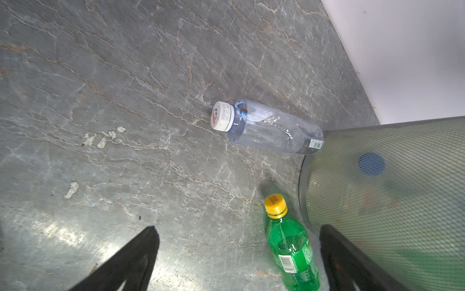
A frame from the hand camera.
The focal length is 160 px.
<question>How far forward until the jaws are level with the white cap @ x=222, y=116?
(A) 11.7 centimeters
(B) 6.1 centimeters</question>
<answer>(A) 11.7 centimeters</answer>
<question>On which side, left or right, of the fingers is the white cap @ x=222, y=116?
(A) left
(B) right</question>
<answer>(A) left</answer>
